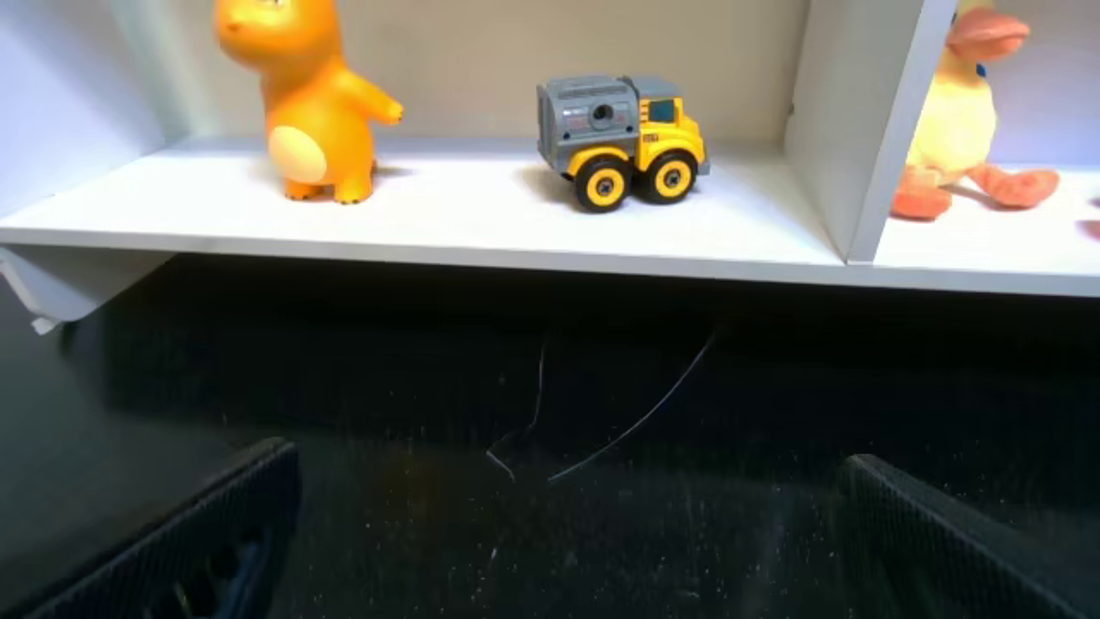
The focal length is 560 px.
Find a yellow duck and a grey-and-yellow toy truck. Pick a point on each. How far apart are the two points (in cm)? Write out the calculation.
Yellow duck: pixel (956, 128), depth ≈ 31.0 cm
Grey-and-yellow toy truck: pixel (621, 134), depth ≈ 31.5 cm
Gap across the image ≈ 18.8 cm
Depth gap = 31.5 - 31.0 = 0.5 cm
Straight-line distance = √(gap across the image² + depth gap²) = √(18.8² + 0.5²) = 18.8 cm
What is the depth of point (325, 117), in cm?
33.4
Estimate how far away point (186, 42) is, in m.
0.47
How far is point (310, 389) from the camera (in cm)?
35.1
